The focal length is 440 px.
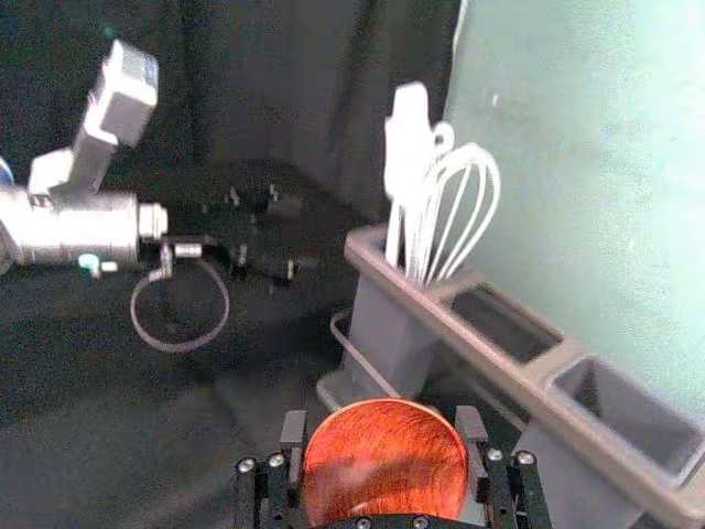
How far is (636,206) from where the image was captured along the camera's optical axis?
67.9 centimetres

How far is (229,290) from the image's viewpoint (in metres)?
0.495

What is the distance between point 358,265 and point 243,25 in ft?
1.938

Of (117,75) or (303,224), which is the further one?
(303,224)

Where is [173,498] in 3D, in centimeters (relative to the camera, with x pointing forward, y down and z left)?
(29.6, 16.0, 12.3)

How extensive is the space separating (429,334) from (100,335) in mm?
308

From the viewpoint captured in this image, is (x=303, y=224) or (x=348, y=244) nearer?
(x=348, y=244)

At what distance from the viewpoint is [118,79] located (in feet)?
0.789

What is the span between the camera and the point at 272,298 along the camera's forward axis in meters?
0.498

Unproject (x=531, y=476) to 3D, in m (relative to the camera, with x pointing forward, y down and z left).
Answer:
(0.123, 0.060, -0.051)

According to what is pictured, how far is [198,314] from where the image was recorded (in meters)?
0.453

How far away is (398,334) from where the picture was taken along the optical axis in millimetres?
300

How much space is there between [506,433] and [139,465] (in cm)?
30.2

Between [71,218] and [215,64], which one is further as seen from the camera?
[215,64]

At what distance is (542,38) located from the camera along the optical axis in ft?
2.376

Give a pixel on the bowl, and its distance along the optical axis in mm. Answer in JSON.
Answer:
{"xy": [387, 468], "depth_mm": 156}

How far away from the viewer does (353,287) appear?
0.546m

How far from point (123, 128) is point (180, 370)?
0.220 meters
